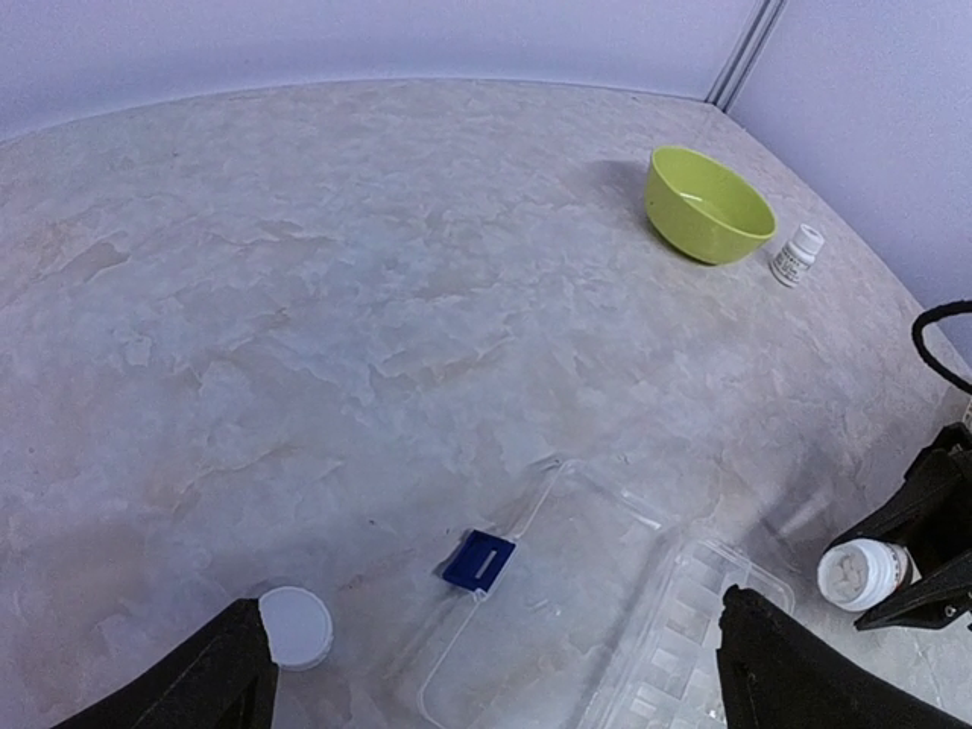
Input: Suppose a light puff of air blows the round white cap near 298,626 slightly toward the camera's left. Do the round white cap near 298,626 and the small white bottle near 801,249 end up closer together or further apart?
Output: further apart
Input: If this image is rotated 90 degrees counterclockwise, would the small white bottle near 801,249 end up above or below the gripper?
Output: above
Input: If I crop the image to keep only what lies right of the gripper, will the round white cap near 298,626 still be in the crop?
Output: no
